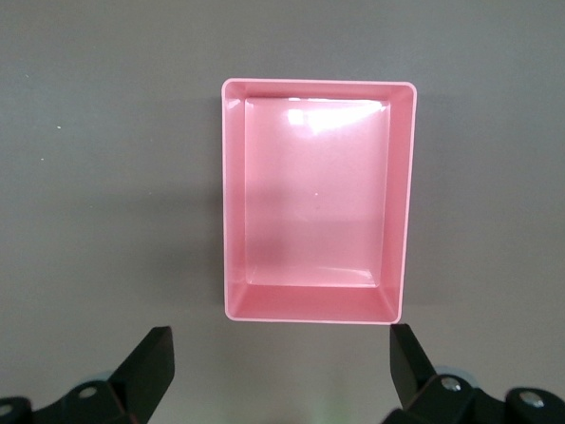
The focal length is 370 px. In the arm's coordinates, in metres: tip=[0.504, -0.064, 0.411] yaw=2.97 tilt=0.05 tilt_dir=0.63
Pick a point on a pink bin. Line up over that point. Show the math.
Pink bin: at (318, 202)
Going straight down, the gripper lands at: (306, 194)
Gap right in the image ≈ 0.018 m
Gap up in the image ≈ -0.012 m
Image right, in the arm's axes = (cos(yaw), sin(yaw)) = (cos(2.97), sin(2.97)) = (-0.985, 0.171)
Image up, in the arm's axes = (-sin(yaw), cos(yaw)) = (-0.171, -0.985)
Move = gap right · image right + gap up · image up = 0.018 · (-0.985, 0.171) + (-0.012) · (-0.171, -0.985) = (-0.016, 0.015) m
Target = tip + move = (0.504, -0.064) + (-0.016, 0.015) = (0.488, -0.049) m
Distance to move = √((-0.016)² + 0.015²) = 0.022 m
Lined up before moving (within 0.02 m)? 0.022 ≥ 0.02, so no
